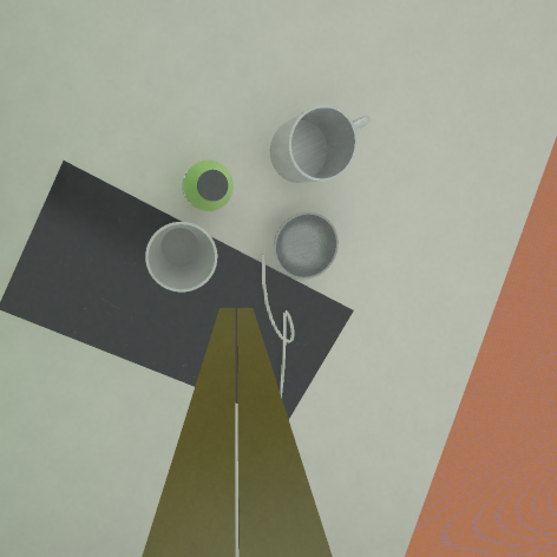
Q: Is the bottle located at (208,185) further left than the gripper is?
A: yes
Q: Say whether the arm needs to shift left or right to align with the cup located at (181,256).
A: left
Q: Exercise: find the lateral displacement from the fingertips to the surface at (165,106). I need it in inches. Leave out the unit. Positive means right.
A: -3.4
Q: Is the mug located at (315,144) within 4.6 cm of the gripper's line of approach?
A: no
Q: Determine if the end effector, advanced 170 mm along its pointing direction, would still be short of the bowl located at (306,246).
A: yes
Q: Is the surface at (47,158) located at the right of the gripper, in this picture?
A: no
